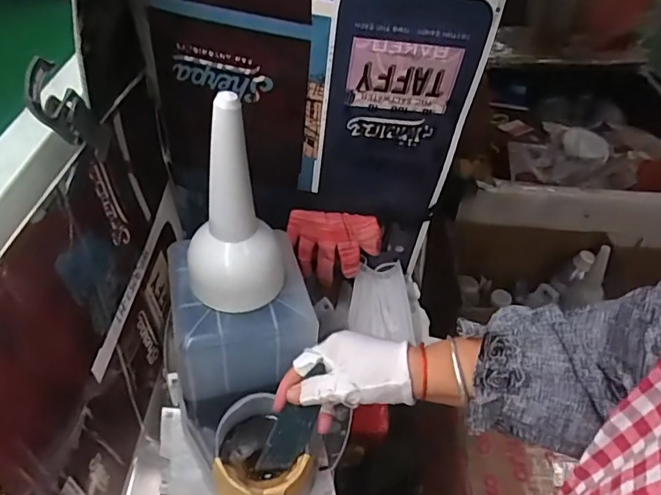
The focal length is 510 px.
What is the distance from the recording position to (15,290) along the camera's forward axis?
1.199 feet

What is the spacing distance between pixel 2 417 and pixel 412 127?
0.445 meters

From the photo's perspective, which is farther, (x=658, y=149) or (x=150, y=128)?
(x=658, y=149)

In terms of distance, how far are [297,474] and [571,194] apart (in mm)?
1134

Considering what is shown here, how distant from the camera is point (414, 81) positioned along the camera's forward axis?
0.501 metres

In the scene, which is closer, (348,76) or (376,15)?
(376,15)

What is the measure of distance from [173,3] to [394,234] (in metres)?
0.363

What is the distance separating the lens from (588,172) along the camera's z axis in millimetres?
1509

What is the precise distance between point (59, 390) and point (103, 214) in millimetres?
169

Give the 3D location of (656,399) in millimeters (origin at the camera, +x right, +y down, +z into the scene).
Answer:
(175, 82, 273)

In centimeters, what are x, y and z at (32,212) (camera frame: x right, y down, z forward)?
(-22.9, -2.7, 39.0)

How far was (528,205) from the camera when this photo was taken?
1.338m

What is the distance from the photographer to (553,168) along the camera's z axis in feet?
4.948

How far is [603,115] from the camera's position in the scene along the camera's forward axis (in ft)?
6.140

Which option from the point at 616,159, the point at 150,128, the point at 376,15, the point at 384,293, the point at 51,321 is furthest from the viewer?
the point at 616,159

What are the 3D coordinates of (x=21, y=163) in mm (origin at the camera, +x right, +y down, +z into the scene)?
(-238, -64, 390)

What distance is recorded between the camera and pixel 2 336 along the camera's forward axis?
354mm

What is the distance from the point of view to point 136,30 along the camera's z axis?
1.683ft

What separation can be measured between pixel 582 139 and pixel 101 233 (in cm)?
138.1

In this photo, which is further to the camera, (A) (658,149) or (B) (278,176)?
(A) (658,149)

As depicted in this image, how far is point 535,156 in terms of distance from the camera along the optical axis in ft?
4.984

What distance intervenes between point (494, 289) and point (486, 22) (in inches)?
40.19

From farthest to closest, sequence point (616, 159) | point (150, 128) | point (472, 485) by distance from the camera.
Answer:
point (616, 159)
point (472, 485)
point (150, 128)
